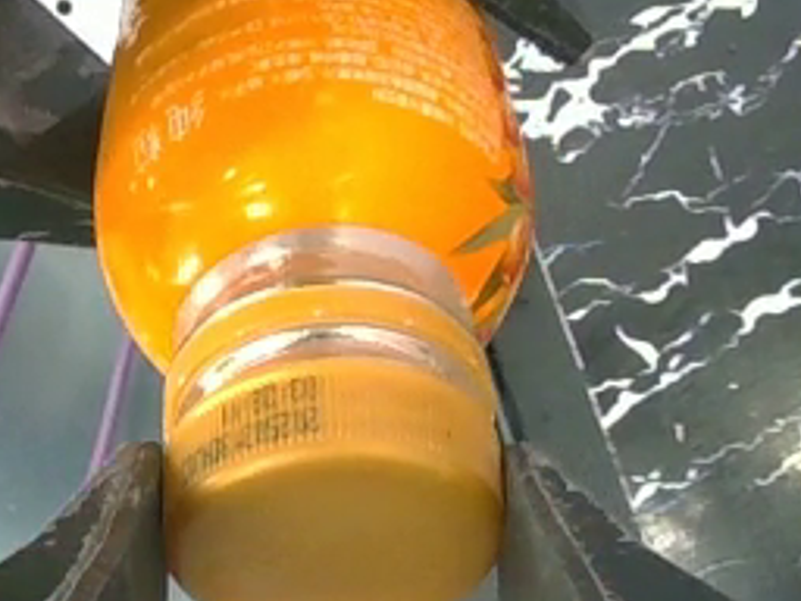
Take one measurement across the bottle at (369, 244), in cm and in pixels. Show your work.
Physical span ≈ 6.0 cm
Edges: (98, 244), (530, 244)
Span in the image = 530 - 98 = 432 px
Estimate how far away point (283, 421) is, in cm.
13.0
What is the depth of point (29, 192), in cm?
19.0
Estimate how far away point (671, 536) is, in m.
0.45
